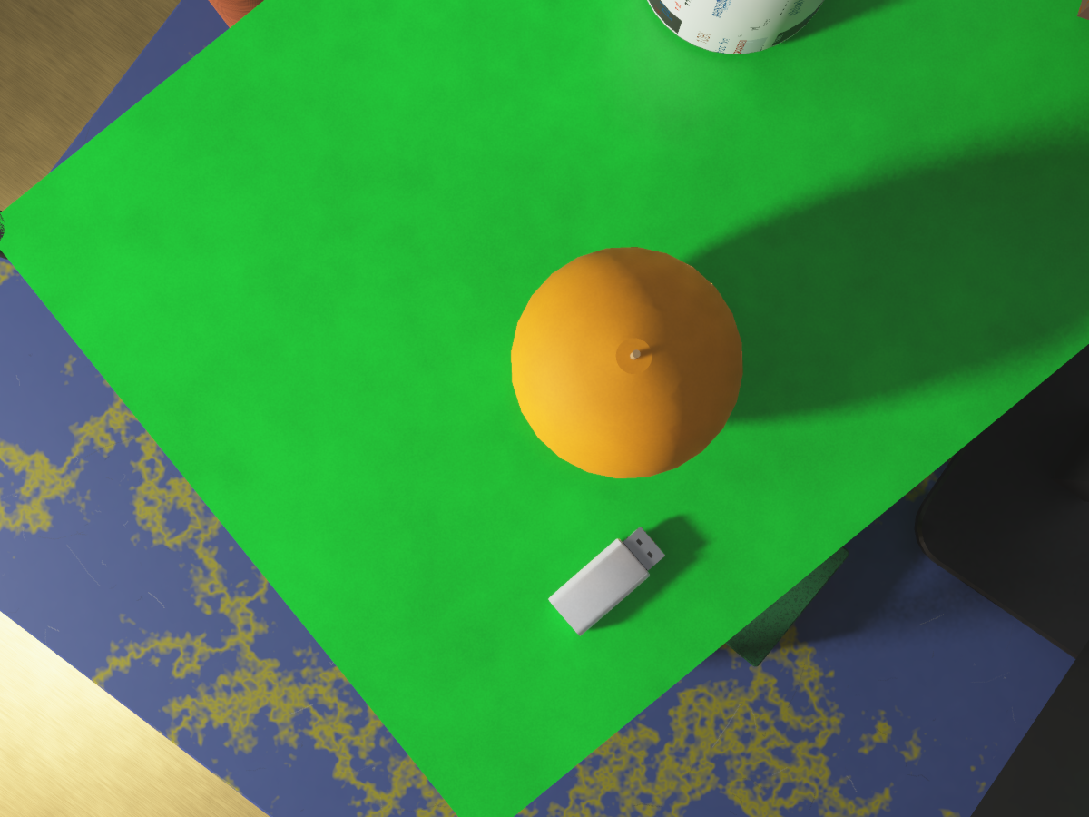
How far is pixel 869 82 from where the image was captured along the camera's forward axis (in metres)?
0.46

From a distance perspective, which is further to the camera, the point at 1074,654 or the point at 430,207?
the point at 1074,654

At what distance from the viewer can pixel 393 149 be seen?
0.46 m

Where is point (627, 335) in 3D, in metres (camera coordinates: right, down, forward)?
(0.026, -0.023, 0.382)

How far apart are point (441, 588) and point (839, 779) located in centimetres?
40.4

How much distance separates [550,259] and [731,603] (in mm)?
146

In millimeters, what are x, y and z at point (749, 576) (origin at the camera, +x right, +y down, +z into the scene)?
(77, 63, 453)

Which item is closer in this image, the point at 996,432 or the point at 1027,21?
the point at 1027,21

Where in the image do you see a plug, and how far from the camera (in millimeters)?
[606,580], 446 millimeters

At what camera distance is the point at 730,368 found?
39.6 cm

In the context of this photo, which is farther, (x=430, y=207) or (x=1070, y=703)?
(x=1070, y=703)

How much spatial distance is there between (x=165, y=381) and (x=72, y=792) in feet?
4.72

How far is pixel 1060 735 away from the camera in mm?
606

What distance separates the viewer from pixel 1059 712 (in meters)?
0.62

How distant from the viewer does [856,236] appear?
1.498ft

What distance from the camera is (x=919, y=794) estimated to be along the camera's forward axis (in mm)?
750

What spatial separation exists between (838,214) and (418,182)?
15.9 cm

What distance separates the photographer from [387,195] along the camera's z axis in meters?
0.46
